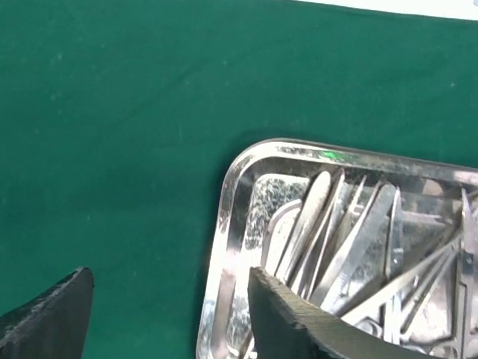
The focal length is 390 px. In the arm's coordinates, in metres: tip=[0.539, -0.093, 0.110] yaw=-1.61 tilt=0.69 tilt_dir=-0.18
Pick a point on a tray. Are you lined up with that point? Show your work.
Tray: pixel (267, 182)
Spot straight below the gripper: (159, 223)
Error right in the image: about 0.066 m
Error up in the image: about 0.024 m
Image right, in the arm's axes = (cos(yaw), sin(yaw)) = (cos(-1.61), sin(-1.61)) = (-0.039, -0.999)
Image up, in the arm's axes = (-sin(yaw), cos(yaw)) = (0.999, -0.039)
Move = error right * image right + error up * image up = 0.066 * (-0.039, -0.999) + 0.024 * (0.999, -0.039) = (0.021, -0.067) m
Target = tip + move = (0.539, -0.093) + (0.021, -0.067) = (0.560, -0.160) m
Distance to move = sqrt(0.021^2 + (-0.067)^2) = 0.070 m
Lined up (within 0.02 m)? 0.070 >= 0.02, so no
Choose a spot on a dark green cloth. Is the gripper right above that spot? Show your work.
Dark green cloth: pixel (86, 113)
Spot straight below the gripper: (159, 223)
Error right in the image: about -0.041 m
Error up in the image: about 0.063 m
Image right, in the arm's axes = (cos(yaw), sin(yaw)) = (cos(-1.61), sin(-1.61)) = (-0.039, -0.999)
Image up, in the arm's axes = (-sin(yaw), cos(yaw)) = (0.999, -0.039)
Move = error right * image right + error up * image up = -0.041 * (-0.039, -0.999) + 0.063 * (0.999, -0.039) = (0.065, 0.039) m
Target = tip + move = (0.539, -0.093) + (0.065, 0.039) = (0.604, -0.054) m
Distance to move = sqrt(0.065^2 + 0.039^2) = 0.076 m
Lined up (within 0.02 m)? 0.076 >= 0.02, so no
